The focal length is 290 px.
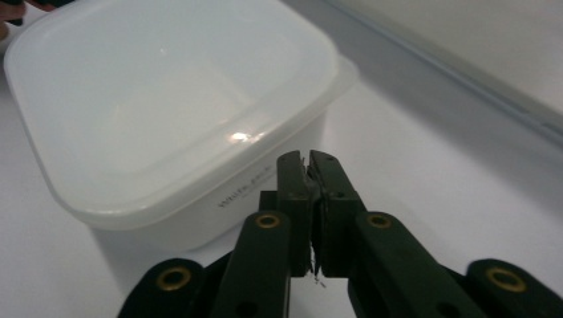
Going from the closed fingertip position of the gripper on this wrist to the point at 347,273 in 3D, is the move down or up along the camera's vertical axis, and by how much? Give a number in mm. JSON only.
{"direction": "down", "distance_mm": 24}

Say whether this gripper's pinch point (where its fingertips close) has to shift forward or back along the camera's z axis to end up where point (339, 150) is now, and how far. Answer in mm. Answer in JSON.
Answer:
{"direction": "forward", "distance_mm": 55}

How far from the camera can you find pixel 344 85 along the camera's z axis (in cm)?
18.5

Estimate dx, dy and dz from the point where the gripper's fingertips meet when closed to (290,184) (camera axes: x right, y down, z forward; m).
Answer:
(-0.006, 0.001, -0.028)

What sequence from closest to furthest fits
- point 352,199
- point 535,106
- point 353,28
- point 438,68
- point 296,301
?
point 352,199 → point 296,301 → point 535,106 → point 438,68 → point 353,28

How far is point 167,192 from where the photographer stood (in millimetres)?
89

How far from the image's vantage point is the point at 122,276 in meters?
0.139

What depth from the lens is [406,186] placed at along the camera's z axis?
0.507 ft

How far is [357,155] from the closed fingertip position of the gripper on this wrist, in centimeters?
6.4

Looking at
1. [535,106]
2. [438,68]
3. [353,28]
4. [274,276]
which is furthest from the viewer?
[353,28]

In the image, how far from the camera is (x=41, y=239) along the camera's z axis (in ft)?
0.492

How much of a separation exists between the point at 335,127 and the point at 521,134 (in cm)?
10.7

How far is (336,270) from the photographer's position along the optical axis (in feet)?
0.251

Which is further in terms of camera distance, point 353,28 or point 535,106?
point 353,28

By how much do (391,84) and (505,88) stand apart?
0.205 feet

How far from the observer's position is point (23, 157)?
17.6 centimetres

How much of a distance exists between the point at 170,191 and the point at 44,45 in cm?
10.0

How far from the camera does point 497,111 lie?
0.175 metres

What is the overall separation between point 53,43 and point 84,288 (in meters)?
0.114

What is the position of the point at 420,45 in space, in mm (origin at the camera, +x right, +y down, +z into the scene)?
(93, -75, 191)

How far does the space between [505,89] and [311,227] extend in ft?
0.519

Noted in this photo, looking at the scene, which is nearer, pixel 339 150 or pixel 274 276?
pixel 274 276

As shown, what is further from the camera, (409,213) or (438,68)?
(438,68)

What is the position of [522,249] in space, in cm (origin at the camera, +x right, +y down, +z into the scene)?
(11.4, 4.3, 13.5)

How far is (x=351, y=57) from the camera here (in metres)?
0.206

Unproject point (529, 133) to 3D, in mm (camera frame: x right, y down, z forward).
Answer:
(144, -15, 166)

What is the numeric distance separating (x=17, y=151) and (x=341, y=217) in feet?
0.681
